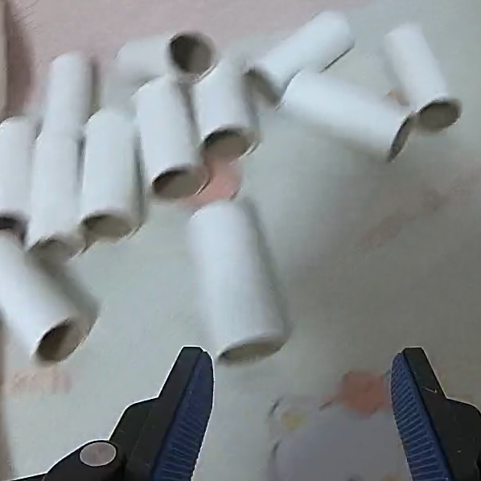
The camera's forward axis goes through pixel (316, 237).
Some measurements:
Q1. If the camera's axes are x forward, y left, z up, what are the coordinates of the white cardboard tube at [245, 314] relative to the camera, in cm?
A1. (32.1, 4.4, -5.2)

